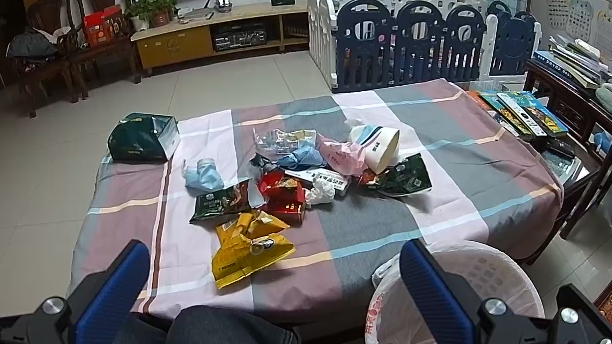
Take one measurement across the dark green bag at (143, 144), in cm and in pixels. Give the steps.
Physical size: about 11.0 cm
Endpoints: (143, 113), (143, 162)
Size in pixels = 162 - 113 = 49 px
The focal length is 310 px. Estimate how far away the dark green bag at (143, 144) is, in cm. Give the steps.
Depth = focal length * physical size / size in pixels = 310 * 11.0 / 49 = 69.6 cm
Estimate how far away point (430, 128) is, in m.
0.674
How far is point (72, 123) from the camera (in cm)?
199.3
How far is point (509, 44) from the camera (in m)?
1.686
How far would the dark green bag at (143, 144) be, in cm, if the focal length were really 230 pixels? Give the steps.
Depth = focal length * physical size / size in pixels = 230 * 11.0 / 49 = 51.6 cm
